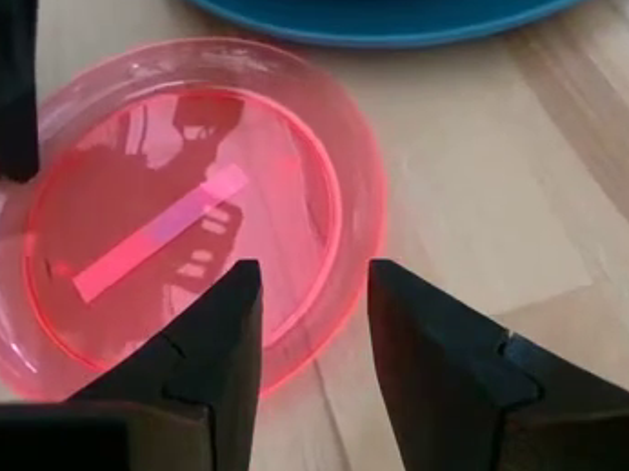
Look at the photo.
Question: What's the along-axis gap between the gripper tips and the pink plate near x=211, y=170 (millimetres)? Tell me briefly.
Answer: Approximately 121 millimeters.

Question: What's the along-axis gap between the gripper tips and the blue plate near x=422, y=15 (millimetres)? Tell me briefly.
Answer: Approximately 144 millimeters.

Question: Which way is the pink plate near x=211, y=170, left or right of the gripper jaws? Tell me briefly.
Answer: I'm going with left.

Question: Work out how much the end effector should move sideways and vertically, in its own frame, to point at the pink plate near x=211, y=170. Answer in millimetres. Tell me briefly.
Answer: Move 32 millimeters left and 22 millimeters down.

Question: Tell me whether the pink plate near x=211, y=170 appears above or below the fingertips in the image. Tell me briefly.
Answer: The pink plate near x=211, y=170 appears above the fingertips in the image.

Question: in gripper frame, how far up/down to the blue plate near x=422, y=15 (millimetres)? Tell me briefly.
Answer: Move 35 millimeters up.

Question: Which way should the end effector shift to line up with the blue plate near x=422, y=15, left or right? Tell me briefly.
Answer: Pretty sure it's right.

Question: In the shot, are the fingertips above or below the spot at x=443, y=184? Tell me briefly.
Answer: The fingertips appear below the spot at x=443, y=184 in the shot.

